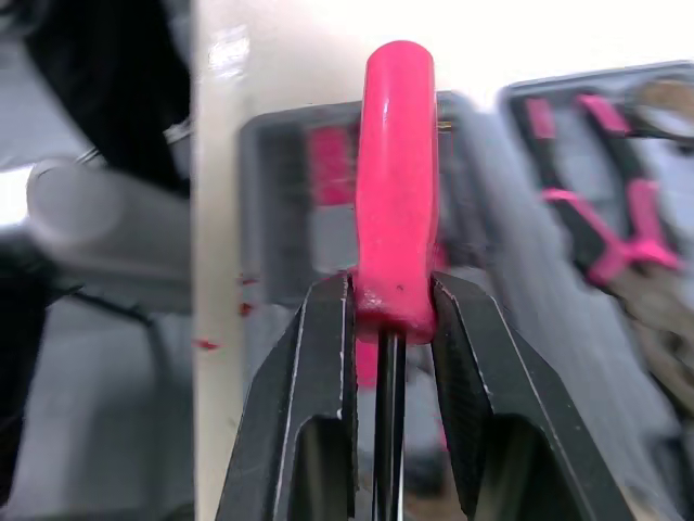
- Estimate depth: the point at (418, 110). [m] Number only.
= 0.108
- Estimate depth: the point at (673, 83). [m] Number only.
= 0.208
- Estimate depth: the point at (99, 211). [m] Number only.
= 0.308
